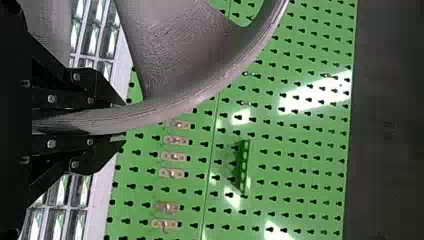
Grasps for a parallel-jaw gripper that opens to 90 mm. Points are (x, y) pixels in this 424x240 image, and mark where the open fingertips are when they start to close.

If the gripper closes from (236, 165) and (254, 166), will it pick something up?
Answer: Yes

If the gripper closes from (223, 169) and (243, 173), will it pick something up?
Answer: No

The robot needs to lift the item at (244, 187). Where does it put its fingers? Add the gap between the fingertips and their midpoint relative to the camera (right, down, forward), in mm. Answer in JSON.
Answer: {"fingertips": [[236, 160], [255, 164]], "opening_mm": 63, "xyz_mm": [100, 125, 660]}

